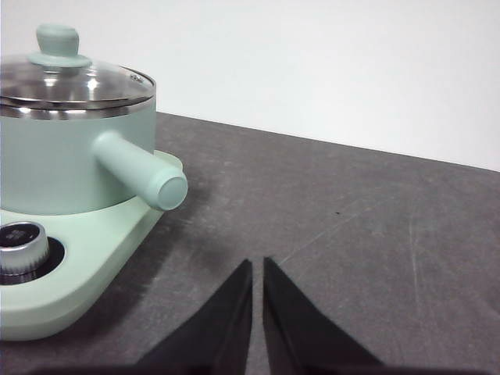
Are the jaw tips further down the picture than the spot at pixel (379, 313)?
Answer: No.
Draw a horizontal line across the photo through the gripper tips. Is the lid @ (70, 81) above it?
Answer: Yes.
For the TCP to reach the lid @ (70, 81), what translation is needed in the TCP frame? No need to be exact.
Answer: The lid @ (70, 81) is 14cm to the left, 5cm up and 18cm forward.
